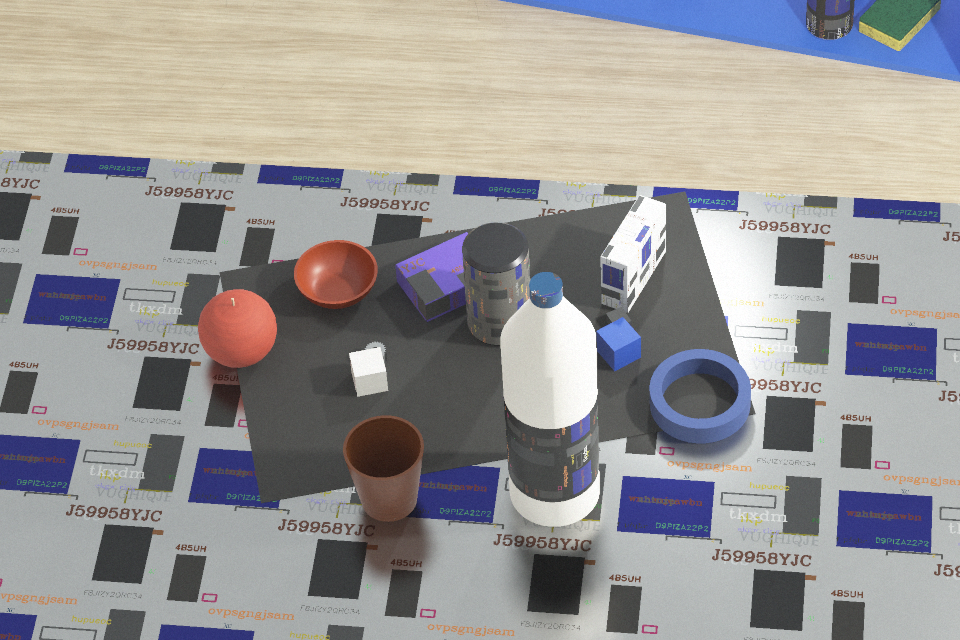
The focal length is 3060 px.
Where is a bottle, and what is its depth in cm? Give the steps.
Pixel: (551, 406)
Endpoints: (504, 401), (597, 397)
Size in the image = sqrt((597 - 504)^2 + (401 - 397)^2) = 93 px
Physical size ≈ 8.6 cm
Distance from the camera = focal length * physical size / size in the image = 3060 * 8.6 / 93 = 283.0 cm
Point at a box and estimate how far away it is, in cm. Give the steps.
Pixel: (435, 278)
Endpoints: (428, 249), (455, 308)
Size in the image = sqrt((455 - 428)^2 + (308 - 249)^2) = 65 px
Physical size ≈ 7.0 cm
Distance from the camera = focal length * physical size / size in the image = 3060 * 7.0 / 65 = 329.5 cm
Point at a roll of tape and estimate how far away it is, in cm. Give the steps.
Pixel: (699, 366)
Endpoints: (650, 396), (750, 396)
Size in the image = 750 - 650 = 100 px
Physical size ≈ 9.8 cm
Distance from the camera = focal length * physical size / size in the image = 3060 * 9.8 / 100 = 299.9 cm
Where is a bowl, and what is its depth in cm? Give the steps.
Pixel: (335, 273)
Endpoints: (294, 274), (376, 274)
Size in the image = 376 - 294 = 82 px
Physical size ≈ 8.4 cm
Distance from the camera = focal length * physical size / size in the image = 3060 * 8.4 / 82 = 313.5 cm
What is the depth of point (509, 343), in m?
2.794
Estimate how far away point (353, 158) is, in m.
4.195
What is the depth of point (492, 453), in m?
3.021
